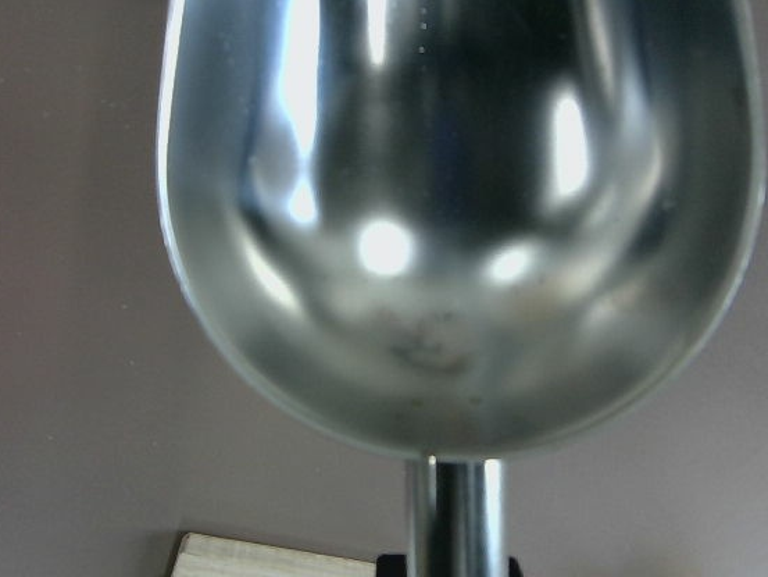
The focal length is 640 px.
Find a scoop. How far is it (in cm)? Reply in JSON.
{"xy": [463, 145], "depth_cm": 14.7}
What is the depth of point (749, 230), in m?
0.189
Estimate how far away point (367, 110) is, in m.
0.147
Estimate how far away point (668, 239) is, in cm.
15.6
